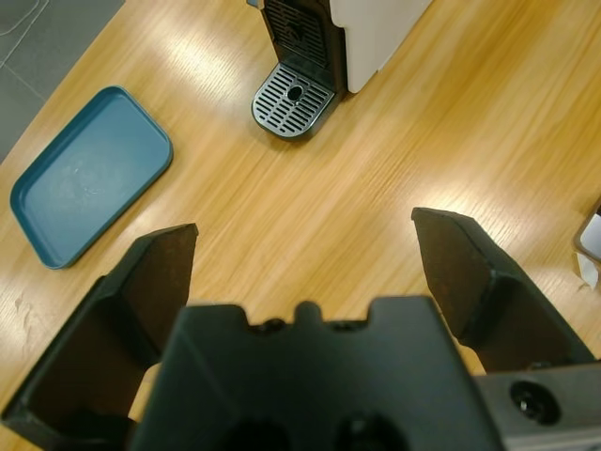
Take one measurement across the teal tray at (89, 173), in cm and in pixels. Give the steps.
True size ≈ 23.7 cm
Opposite edges: (27, 237), (147, 115)
Size in the image = √((147 - 27)² + (237 - 115)²) = 171 px
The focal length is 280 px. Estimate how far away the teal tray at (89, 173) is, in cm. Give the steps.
Depth = focal length · true size / size in the image = 280 · 23.7 / 171 = 38.8 cm
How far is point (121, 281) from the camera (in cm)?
7.6
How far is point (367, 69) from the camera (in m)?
0.31
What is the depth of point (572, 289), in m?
0.26
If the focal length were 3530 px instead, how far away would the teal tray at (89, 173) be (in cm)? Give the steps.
Depth = focal length · true size / size in the image = 3530 · 23.7 / 171 = 489.2 cm
